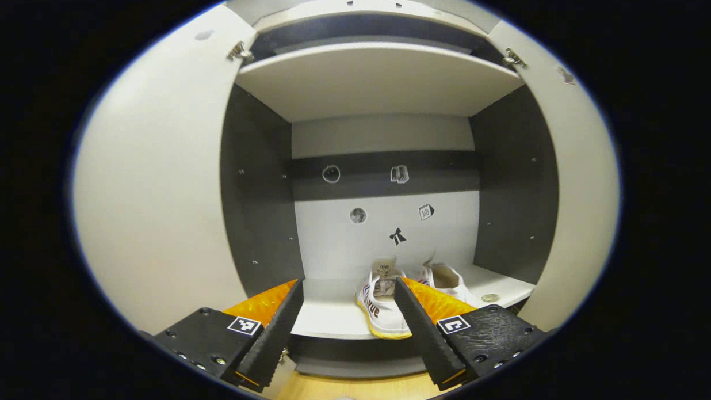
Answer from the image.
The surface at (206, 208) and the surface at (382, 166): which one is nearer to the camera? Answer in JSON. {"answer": "surface at (206, 208)"}
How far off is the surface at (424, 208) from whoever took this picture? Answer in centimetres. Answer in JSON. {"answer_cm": 38.7}
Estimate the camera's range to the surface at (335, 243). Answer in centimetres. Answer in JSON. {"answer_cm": 39.5}
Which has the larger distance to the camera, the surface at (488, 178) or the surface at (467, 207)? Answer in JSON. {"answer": "surface at (467, 207)"}
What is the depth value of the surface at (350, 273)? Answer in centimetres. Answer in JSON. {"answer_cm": 39.4}
